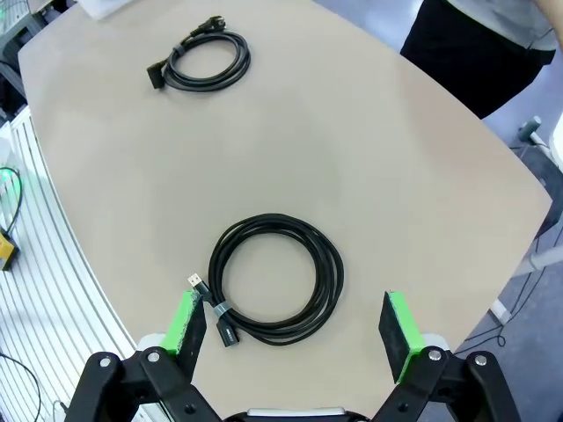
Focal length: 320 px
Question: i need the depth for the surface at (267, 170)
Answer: ~42.2 cm.

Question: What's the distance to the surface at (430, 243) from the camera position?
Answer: ~37.7 cm.

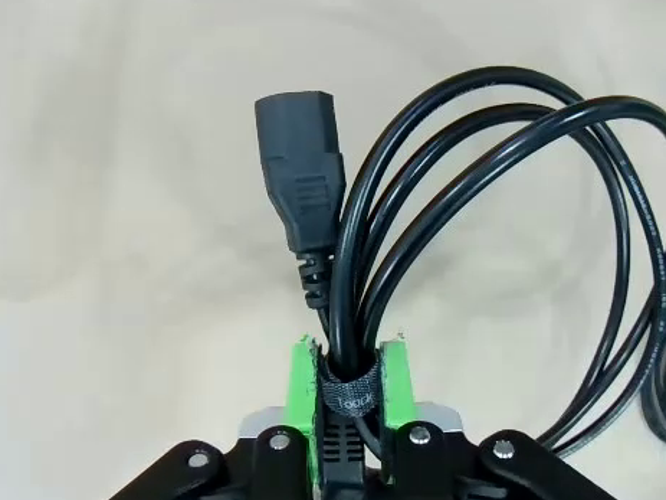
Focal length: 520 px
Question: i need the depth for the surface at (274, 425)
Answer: ~11.5 cm.

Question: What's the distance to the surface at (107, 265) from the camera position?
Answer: ~26.5 cm.

